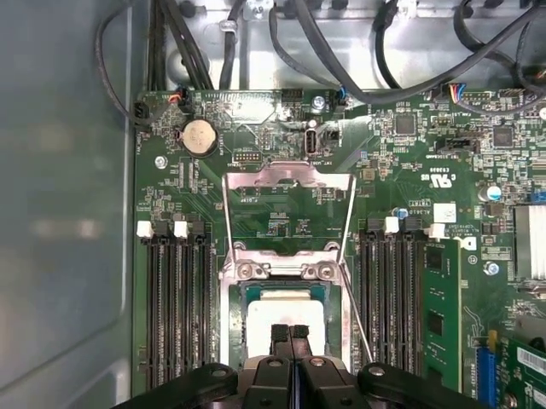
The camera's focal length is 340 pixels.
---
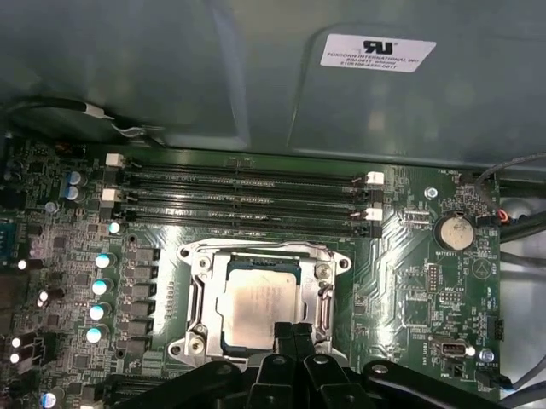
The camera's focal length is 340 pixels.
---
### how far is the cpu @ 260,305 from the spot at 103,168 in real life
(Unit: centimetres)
approx 12 centimetres

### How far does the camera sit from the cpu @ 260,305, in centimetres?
The camera is 19 centimetres from the cpu @ 260,305.

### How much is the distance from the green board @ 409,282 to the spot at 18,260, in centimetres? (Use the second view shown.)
About 23 centimetres apart.

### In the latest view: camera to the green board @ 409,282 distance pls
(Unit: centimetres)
20 centimetres, roughly.

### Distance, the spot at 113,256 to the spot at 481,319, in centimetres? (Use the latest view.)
Straight line: 22 centimetres.

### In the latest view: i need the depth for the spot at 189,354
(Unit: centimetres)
Close to 19 centimetres.

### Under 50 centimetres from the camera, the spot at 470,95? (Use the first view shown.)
Yes.

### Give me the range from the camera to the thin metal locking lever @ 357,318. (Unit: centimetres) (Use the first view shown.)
Maybe 19 centimetres.

